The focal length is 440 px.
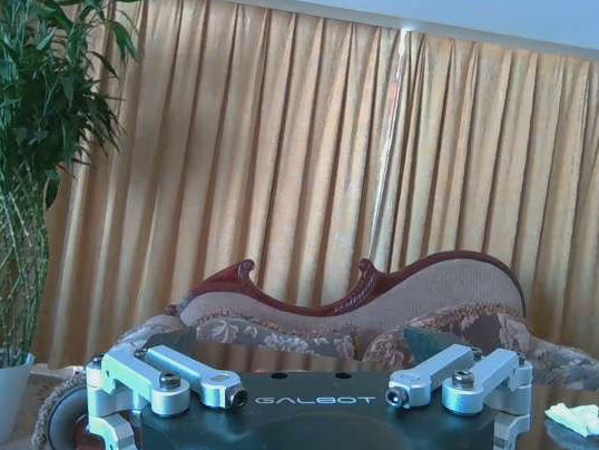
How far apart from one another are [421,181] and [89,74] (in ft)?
6.751

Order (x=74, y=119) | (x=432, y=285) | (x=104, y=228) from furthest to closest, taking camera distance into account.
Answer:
1. (x=104, y=228)
2. (x=432, y=285)
3. (x=74, y=119)

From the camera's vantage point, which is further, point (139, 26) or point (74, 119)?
point (139, 26)

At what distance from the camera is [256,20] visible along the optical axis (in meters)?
2.609

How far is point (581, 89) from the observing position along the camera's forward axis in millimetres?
2819

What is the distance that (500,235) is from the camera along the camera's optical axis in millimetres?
2748

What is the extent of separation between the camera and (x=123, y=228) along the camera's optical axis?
2.527 metres

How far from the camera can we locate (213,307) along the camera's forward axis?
6.332 ft

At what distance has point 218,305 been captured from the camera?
1.937m

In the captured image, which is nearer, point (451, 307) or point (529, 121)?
point (451, 307)

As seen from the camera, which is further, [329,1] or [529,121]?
[529,121]

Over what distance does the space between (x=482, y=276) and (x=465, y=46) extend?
150.6cm

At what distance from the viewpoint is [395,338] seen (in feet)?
6.013

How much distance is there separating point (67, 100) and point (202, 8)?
1.236 metres

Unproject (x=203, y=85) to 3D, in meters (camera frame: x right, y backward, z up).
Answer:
(-0.570, -2.577, 0.825)

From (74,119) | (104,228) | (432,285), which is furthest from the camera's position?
(104,228)

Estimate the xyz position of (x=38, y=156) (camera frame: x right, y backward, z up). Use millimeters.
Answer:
(-1111, -1810, 292)

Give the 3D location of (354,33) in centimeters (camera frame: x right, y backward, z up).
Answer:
(32.9, -266.4, 114.7)

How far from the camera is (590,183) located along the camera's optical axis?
282.2 cm

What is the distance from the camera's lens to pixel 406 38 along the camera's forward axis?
2.699 meters

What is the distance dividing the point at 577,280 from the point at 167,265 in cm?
252.9

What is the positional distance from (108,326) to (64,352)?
30.0 cm

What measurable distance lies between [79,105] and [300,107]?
1.245 metres
